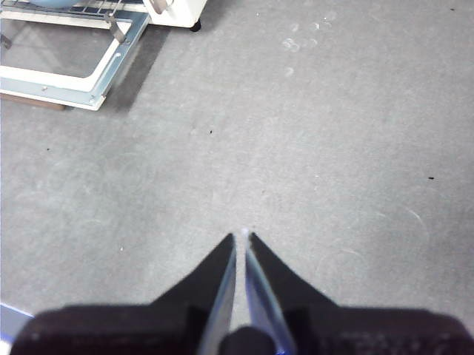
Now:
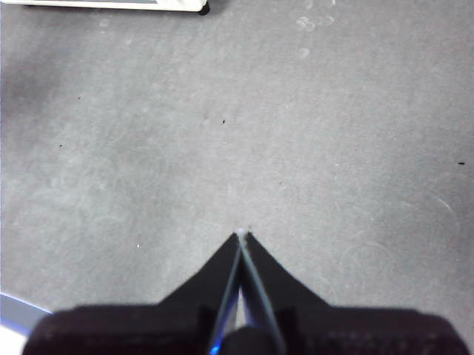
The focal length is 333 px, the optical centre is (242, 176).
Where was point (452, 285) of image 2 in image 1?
[421, 291]
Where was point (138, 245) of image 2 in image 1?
[122, 249]
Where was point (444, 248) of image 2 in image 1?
[414, 256]
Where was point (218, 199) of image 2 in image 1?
[203, 205]
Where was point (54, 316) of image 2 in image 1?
on the gripper
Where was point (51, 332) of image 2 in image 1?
on the gripper
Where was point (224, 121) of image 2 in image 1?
[211, 131]
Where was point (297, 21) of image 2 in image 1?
[283, 42]
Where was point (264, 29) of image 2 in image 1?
[252, 48]
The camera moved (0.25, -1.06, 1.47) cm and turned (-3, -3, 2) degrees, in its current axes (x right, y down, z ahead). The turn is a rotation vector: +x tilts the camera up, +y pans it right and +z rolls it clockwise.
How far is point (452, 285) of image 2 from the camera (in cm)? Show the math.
In image 1: (421, 291)
Lens distortion: small
Corrected for the turn = (421, 291) rotated by (3, 3, -2) degrees = (445, 268)
Disparity in y = 268 - 285 = -17 px
Pixels from centre = 268 - 176 = 92 px
Depth = (focal length * move down - pixels from centre * move ahead) / disparity = (333 * (-1.06) - 92 * 1.47) / (-17) = (-352.98 - 135.24) / (-17) = -488.22 / (-17) = 28.7 cm
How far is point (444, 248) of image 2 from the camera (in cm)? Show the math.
In image 1: (414, 256)
Lens distortion: small
Corrected for the turn = (414, 256) rotated by (3, 3, -2) degrees = (437, 233)
Disparity in y = 233 - 248 = -15 px
Pixels from centre = 233 - 176 = 57 px
Depth = (focal length * move down - pixels from centre * move ahead) / disparity = (333 * (-1.06) - 57 * 1.47) / (-15) = (-352.98 - 83.79) / (-15) = -436.77 / (-15) = 29.1 cm
